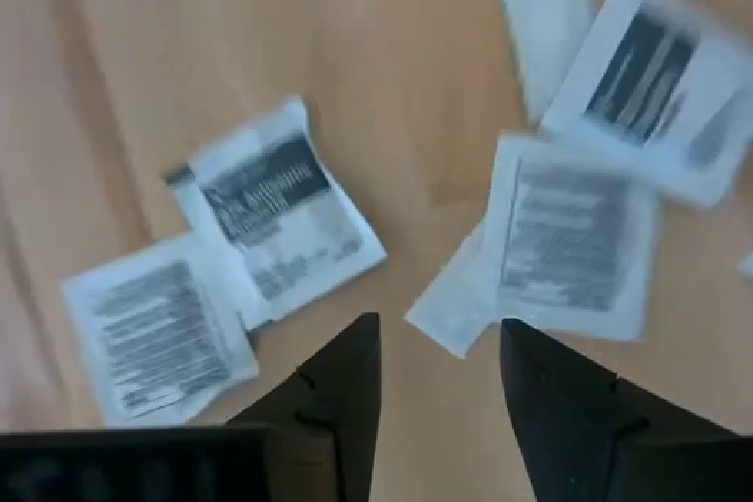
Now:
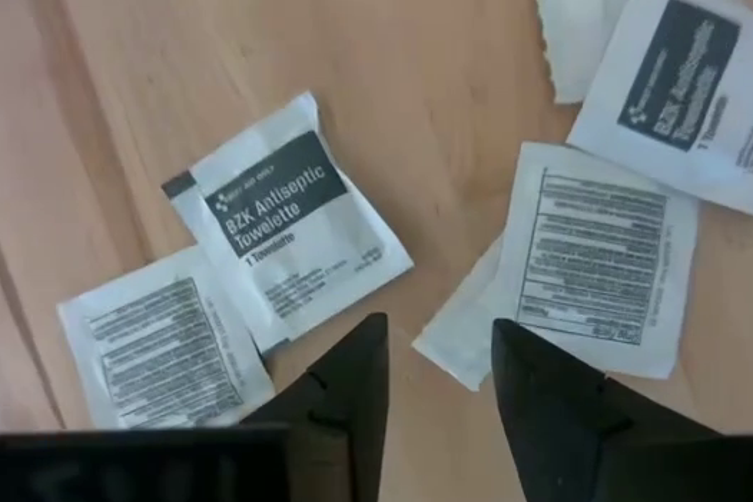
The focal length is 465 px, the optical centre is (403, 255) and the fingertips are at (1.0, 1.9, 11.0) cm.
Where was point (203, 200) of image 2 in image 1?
[200, 192]
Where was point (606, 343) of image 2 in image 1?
[578, 312]
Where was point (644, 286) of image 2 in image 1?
[612, 261]
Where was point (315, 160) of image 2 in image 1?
[303, 159]
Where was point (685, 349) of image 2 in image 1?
[647, 317]
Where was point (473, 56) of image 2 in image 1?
[450, 71]
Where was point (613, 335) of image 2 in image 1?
[584, 304]
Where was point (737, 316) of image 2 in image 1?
[692, 292]
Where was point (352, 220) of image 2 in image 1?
[334, 215]
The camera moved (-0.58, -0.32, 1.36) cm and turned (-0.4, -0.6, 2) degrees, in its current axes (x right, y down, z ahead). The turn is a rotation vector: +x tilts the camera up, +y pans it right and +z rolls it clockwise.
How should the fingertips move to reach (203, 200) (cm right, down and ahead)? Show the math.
Same point in image 1: (200, 192)
Lens distortion: small
Without the rotation = (200, 192) rotated by (0.4, 0.6, -2) degrees = (203, 196)
Shift in y = 196 − 200 = -4 px, too small to triangulate
Estimated depth ≈ 13.0 cm
Right of the camera = (x − centre x) × depth ÷ focal length = (203 − 403) × 13.0 ÷ 465 = -5.6 cm
Down from the camera = (y − centre y) × depth ÷ focal length = (200 − 255) × 13.0 ÷ 465 = -1.5 cm
From the fingertips = (right, down, depth) − fingertips = (-5.6, -1.5, 13.0) − (1.0, 1.9, 11.0) = (-6.6, -3.4, 2.0) cm
Between the fingers? no
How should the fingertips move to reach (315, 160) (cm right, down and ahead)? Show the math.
Same point in image 1: (303, 159)
Lens distortion: small, but there's too little parallax to triangulate reliably
Estimated depth ≈ 12.7 cm
Right of the camera = (x − centre x) × depth ÷ focal length = (315 − 403) × 12.7 ÷ 465 = -2.4 cm
Down from the camera = (y − centre y) × depth ÷ focal length = (160 − 255) × 12.7 ÷ 465 = -2.6 cm
From the fingertips = (right, down, depth) − fingertips = (-2.4, -2.6, 12.7) − (1.0, 1.9, 11.0) = (-3.4, -4.5, 1.7) cm
Between the fingers? no
